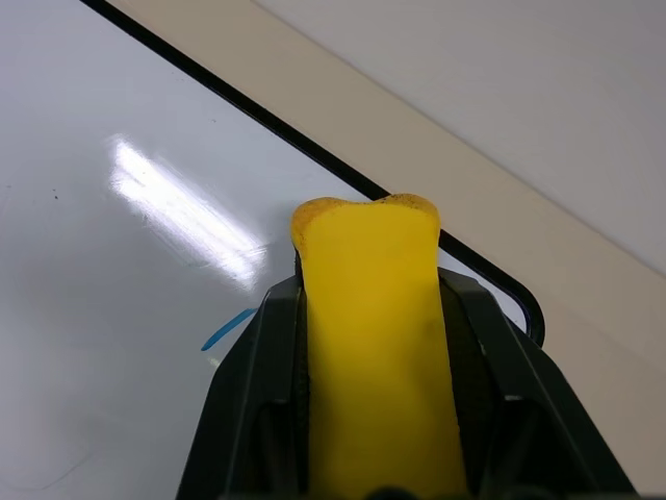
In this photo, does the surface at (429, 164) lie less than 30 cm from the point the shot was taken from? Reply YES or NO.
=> YES
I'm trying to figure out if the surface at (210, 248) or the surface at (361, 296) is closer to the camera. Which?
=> surface at (361, 296)
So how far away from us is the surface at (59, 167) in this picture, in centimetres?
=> 12.4
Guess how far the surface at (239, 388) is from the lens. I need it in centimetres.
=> 6.3
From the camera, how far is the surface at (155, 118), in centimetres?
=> 12.8
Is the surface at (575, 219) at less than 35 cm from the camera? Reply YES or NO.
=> YES
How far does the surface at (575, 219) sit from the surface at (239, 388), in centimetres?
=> 13.2
